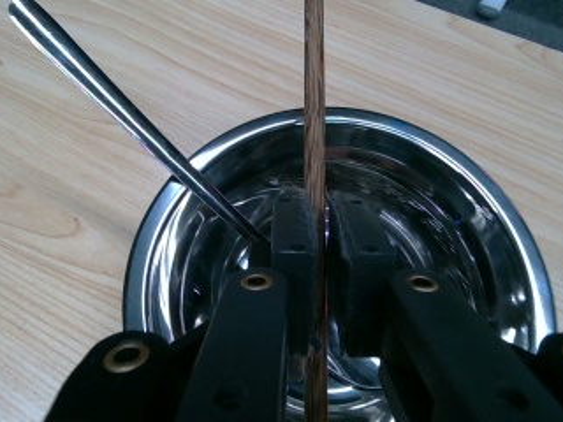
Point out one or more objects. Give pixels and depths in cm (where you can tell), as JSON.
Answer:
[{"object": "thin wooden stick", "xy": [315, 132]}, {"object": "shiny metal bowl", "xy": [475, 206], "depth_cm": 14.0}, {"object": "silver rod", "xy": [125, 109], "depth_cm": 13.1}]

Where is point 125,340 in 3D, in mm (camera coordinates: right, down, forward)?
(-25, 21, 62)

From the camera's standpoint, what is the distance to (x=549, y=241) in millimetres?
184

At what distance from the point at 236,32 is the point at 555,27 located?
136.3 centimetres

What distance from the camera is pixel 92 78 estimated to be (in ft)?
0.412

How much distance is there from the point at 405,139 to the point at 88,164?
16.1cm

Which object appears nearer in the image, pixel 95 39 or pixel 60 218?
pixel 60 218

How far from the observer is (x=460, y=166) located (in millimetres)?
143

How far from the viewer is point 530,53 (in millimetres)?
239

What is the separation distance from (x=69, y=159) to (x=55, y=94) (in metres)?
0.049

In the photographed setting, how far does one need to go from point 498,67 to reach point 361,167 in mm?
144

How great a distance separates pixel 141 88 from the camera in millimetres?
226

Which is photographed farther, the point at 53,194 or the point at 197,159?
the point at 53,194

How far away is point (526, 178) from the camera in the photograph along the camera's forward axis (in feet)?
0.654

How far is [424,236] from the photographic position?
6.20 inches

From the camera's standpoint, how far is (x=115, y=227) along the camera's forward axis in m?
0.188

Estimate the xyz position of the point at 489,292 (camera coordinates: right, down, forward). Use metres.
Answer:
(0.074, 0.029, 0.135)

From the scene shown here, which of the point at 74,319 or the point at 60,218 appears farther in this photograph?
the point at 60,218
